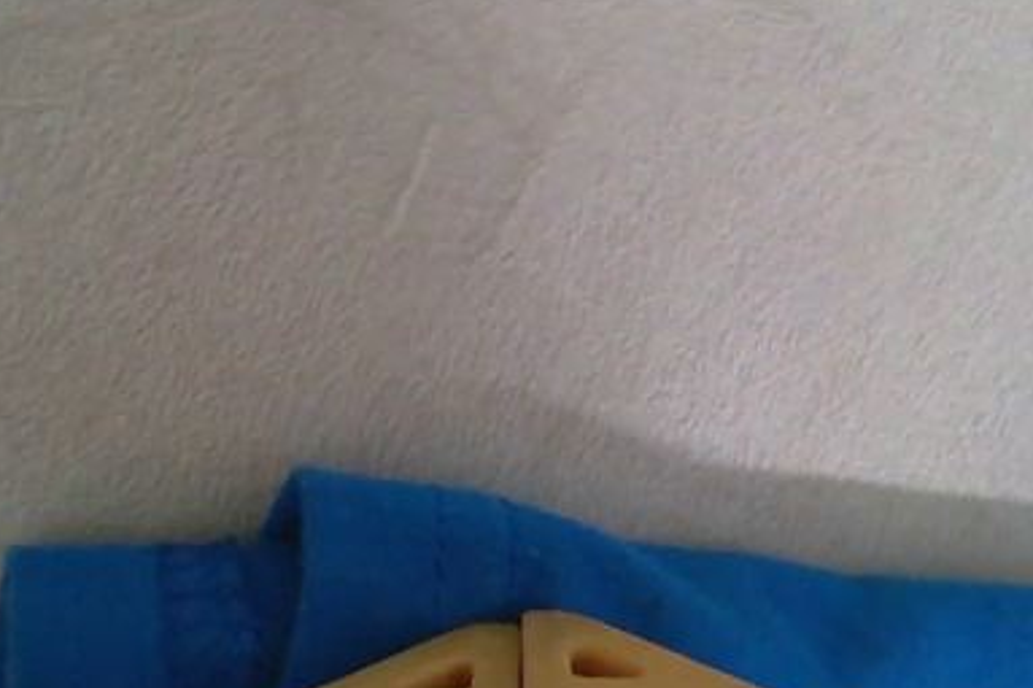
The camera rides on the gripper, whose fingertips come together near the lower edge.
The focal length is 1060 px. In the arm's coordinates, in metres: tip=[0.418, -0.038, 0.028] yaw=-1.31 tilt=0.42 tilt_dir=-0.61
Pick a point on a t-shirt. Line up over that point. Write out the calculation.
T-shirt: pixel (384, 557)
Going straight down, the gripper lands at: (482, 610)
Offset right in the image ≈ -0.012 m
Offset up in the image ≈ 0.010 m
Image right, in the arm's axes = (cos(yaw), sin(yaw)) = (cos(-1.31), sin(-1.31)) = (0.258, -0.966)
Image up, in the arm's axes = (-sin(yaw), cos(yaw)) = (0.966, 0.258)
Move = offset right · image right + offset up · image up = -0.012 · (0.258, -0.966) + 0.010 · (0.966, 0.258) = (0.007, 0.014) m
New position = tip + move = (0.418, -0.038) + (0.007, 0.014) = (0.425, -0.024) m
Distance to move = √(0.007² + 0.014²) = 0.016 m
Lined up to begin with (within 0.02 m)? 0.016 < 0.02, so yes
